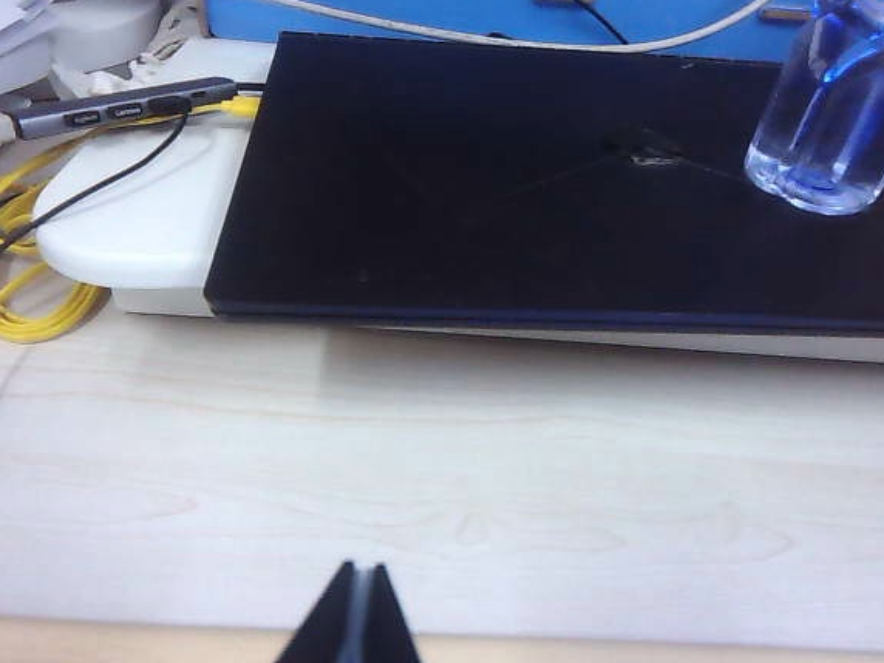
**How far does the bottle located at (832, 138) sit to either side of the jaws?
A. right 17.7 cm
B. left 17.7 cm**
A. right 17.7 cm

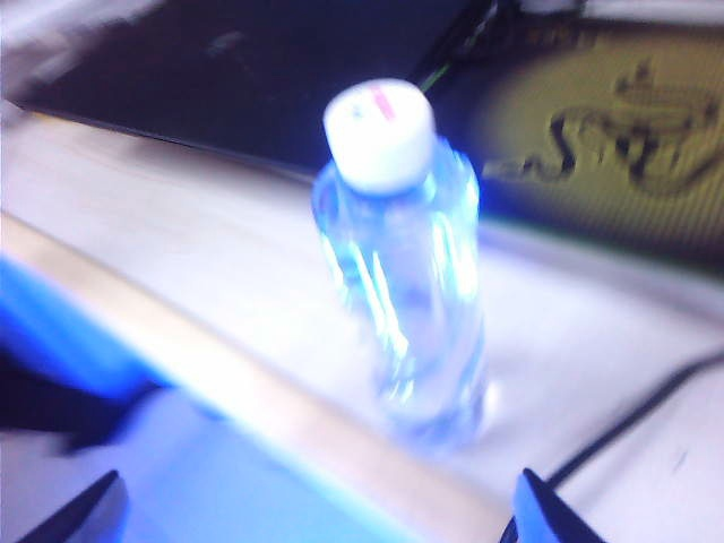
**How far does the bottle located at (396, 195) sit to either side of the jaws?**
Right 1.5 cm.

